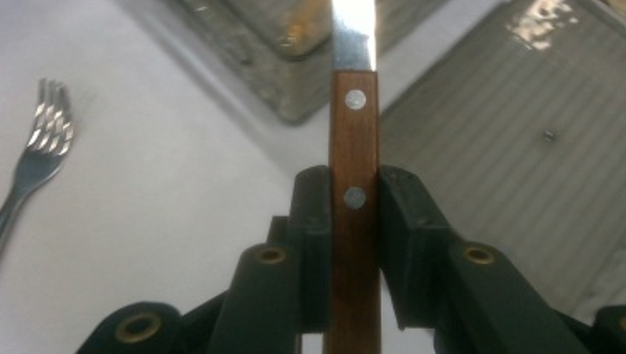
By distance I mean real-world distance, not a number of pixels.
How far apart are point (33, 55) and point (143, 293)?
0.565ft

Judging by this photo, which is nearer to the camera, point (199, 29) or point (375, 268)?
point (375, 268)

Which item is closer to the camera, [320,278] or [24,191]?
[320,278]

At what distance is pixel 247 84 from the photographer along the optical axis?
0.775ft

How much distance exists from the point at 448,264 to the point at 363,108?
1.54 inches

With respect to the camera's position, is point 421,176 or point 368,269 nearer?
point 368,269

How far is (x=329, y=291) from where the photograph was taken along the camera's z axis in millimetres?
72

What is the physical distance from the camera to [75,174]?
0.724ft

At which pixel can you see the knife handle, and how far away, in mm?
(352, 137), 86 mm

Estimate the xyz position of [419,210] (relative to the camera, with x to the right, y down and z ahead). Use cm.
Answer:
(2.2, 0.7, 7.5)

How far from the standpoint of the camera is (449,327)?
6.7 cm

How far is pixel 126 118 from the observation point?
0.763ft

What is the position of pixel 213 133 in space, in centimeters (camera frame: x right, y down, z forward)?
(-6.2, -2.7, 23.3)

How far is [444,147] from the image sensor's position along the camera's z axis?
238 millimetres

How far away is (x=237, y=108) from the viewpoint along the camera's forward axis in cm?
23.9

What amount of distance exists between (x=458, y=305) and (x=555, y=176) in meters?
0.222

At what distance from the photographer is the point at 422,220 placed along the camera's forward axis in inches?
2.83

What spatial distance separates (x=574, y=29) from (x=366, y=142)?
28.0cm
